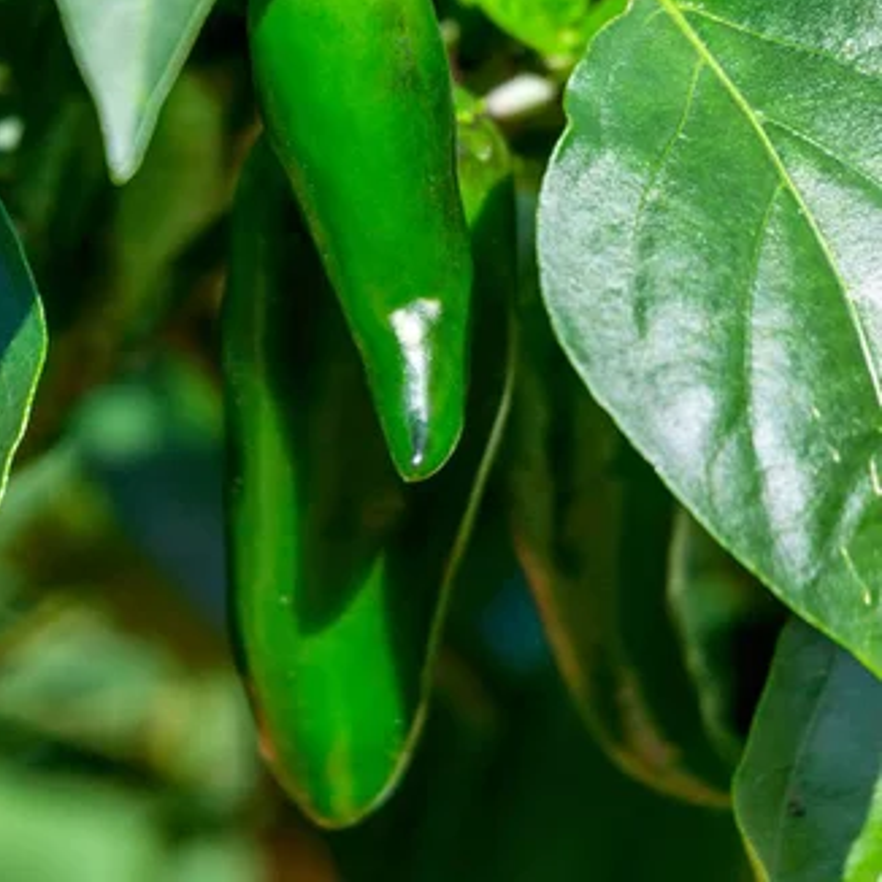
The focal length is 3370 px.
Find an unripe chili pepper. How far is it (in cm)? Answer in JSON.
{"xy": [342, 504], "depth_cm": 35.4}
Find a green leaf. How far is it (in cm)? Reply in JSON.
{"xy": [599, 561], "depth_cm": 39.6}
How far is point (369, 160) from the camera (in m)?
0.32
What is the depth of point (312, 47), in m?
0.32
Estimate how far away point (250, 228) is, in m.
0.35
